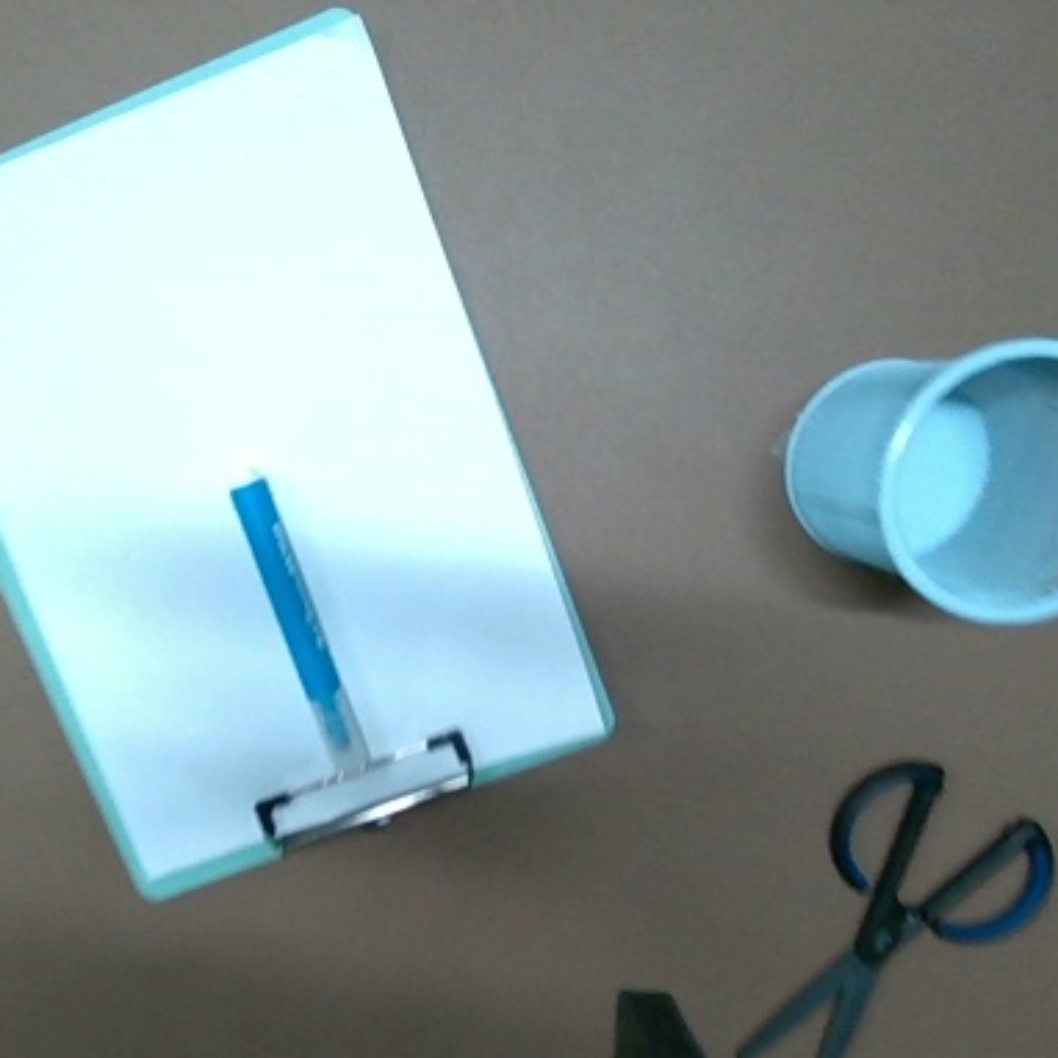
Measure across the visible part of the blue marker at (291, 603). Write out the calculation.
Real size ~ 12.9 cm
Edge pixels: (246, 482), (354, 770)
Apparent size = sqrt((354 - 246)**2 + (770 - 482)**2) = 308 px
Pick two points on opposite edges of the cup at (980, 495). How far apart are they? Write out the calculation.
Real size ~ 8.6 cm
Edge pixels: (960, 359), (1000, 622)
Apparent size = sqrt((1000 - 960)**2 + (622 - 359)**2) = 266 px
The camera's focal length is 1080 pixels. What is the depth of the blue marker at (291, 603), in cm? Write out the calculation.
Depth = focal length * real size / apparent size = 1080 * 12.9 / 308 = 45.2 cm
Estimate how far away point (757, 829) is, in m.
0.46
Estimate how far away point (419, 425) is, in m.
0.43
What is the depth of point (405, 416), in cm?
43.3
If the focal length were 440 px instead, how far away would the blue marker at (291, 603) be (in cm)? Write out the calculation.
Depth = focal length * real size / apparent size = 440 * 12.9 / 308 = 18.4 cm
